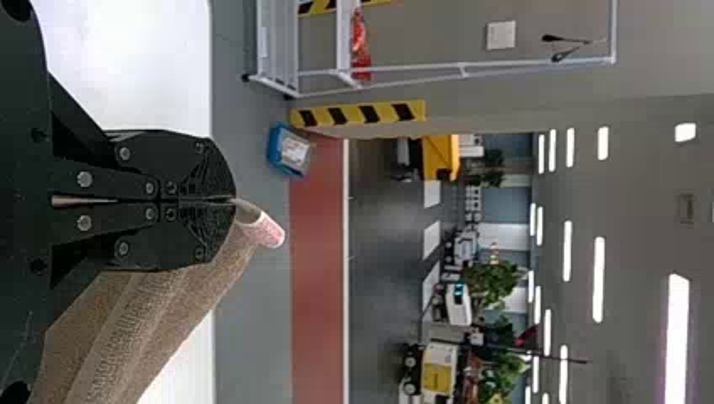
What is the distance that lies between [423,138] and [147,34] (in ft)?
13.729

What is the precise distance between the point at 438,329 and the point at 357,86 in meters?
5.538

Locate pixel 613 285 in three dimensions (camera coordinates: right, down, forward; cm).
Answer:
(343.3, 113.7, 483.3)

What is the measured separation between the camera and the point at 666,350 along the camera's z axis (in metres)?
3.398

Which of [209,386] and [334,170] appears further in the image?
[334,170]

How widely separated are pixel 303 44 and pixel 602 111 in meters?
1.609

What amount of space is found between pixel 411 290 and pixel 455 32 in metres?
4.474

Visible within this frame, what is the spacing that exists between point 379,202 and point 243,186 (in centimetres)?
242.7

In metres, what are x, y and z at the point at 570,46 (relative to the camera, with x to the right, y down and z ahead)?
(0.951, -0.689, 1.614)

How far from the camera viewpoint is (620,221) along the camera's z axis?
4625 mm

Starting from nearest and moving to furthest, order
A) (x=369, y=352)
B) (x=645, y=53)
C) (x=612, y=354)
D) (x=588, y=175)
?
(x=645, y=53), (x=369, y=352), (x=612, y=354), (x=588, y=175)

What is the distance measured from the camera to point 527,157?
45.262 ft

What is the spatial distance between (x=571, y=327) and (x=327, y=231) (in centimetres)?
662.4

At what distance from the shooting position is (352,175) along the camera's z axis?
3.267m

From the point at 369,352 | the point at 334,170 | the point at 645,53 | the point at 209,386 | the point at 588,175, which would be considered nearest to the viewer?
the point at 209,386

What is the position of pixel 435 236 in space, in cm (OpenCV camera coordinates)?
(164.1, 75.9, 767.5)

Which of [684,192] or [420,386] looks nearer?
[684,192]

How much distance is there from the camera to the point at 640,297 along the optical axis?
393.8 cm

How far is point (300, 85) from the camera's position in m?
2.068

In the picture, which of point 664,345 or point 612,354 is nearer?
point 664,345

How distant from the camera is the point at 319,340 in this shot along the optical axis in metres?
2.698

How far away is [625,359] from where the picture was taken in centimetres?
433.4

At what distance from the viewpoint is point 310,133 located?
249.6 cm
